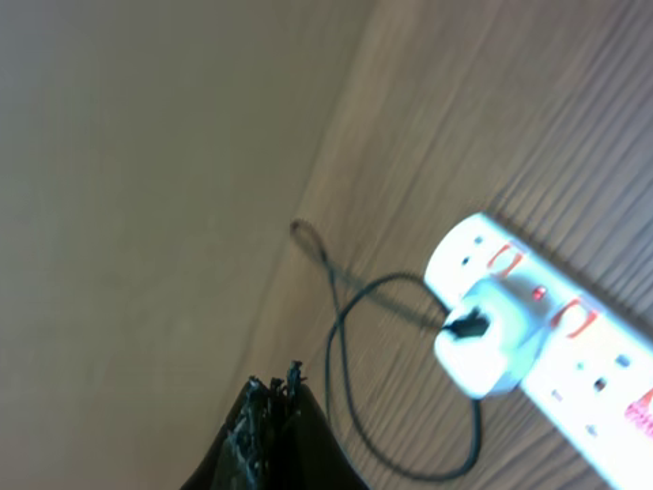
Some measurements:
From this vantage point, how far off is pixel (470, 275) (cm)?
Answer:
32.4cm.
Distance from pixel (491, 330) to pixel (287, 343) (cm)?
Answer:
37.0cm.
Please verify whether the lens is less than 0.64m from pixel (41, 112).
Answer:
Yes.
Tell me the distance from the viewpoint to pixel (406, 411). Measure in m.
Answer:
0.404m.
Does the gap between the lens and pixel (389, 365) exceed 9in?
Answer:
Yes.
